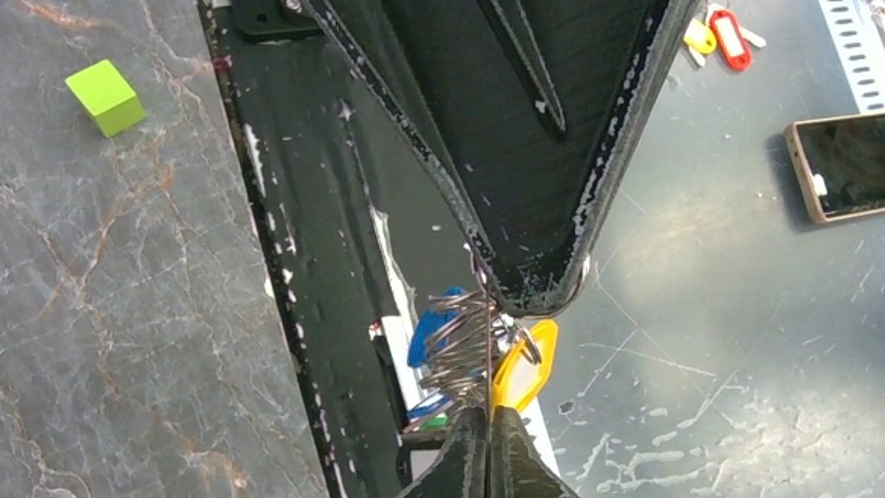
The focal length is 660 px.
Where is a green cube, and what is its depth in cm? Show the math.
Pixel: (100, 88)
Edge pixels: (86, 112), (127, 82)
Span in the image = sqrt((127 - 86)^2 + (112 - 82)^2) = 51 px
Real span ≈ 2.6 cm
Depth = focal length * real span / span in the image = 660 * 2.6 / 51 = 33.6 cm
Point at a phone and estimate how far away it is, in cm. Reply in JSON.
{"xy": [878, 161], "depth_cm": 50.2}
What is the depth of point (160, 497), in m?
0.339
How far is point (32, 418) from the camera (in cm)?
33.0
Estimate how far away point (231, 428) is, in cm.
35.5
